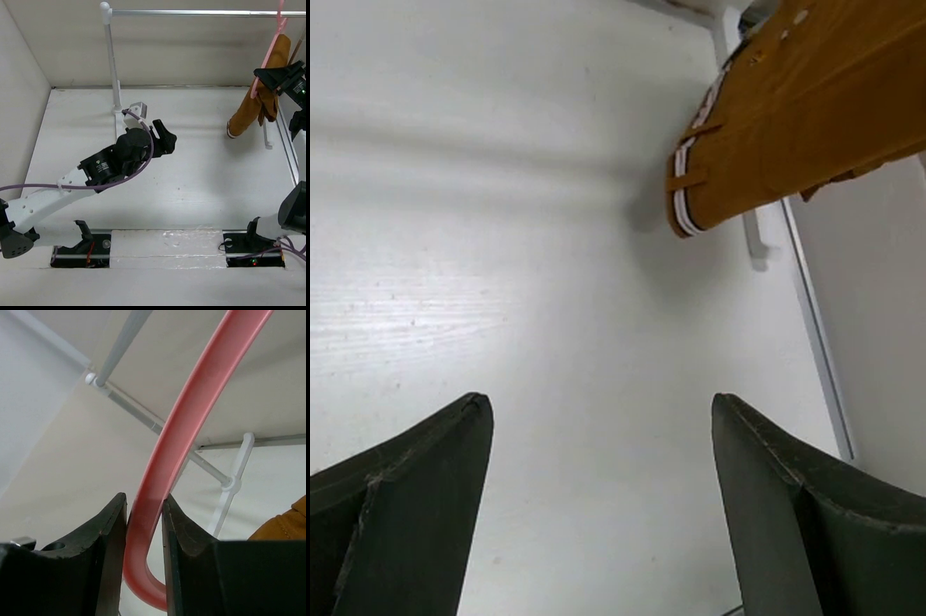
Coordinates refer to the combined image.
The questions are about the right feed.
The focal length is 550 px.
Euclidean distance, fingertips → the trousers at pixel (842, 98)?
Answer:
34.1 centimeters away.
